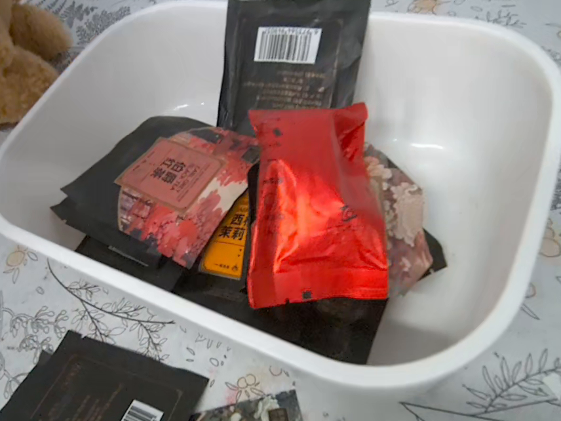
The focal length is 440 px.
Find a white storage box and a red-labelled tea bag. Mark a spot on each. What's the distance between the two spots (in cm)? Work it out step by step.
White storage box: pixel (462, 90), depth ≈ 21.0 cm
Red-labelled tea bag: pixel (318, 251), depth ≈ 16.8 cm
Gap in the image plane ≈ 10.4 cm
Depth gap = 21.0 - 16.8 = 4.2 cm
Total distance = √(gap in the image plane² + depth gap²) = √(10.4² + 4.2²) = 11.2 cm
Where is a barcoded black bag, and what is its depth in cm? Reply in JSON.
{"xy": [291, 40], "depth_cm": 22.6}
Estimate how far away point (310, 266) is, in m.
0.170
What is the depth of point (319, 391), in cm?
19.4
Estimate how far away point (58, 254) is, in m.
0.180
